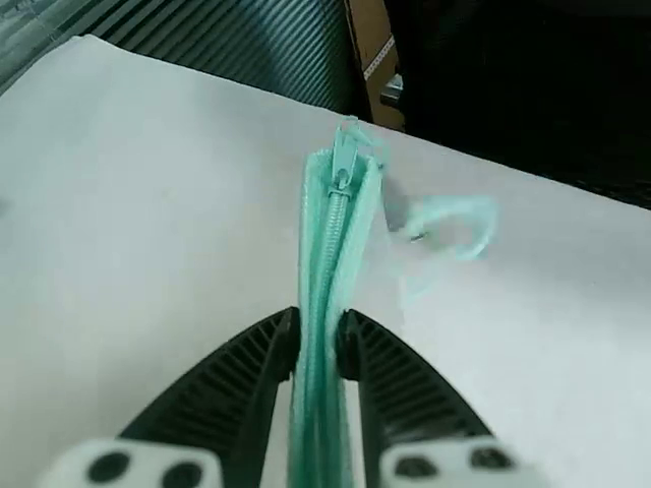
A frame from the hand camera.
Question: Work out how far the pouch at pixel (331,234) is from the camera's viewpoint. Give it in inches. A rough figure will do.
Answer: 6 in

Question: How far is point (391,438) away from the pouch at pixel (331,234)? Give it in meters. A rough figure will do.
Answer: 0.08 m

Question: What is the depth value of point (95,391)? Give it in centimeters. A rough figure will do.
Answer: 36 cm

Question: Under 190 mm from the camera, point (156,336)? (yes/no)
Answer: no

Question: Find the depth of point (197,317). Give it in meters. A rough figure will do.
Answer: 0.38 m

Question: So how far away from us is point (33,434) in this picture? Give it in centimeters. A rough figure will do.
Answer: 35 cm

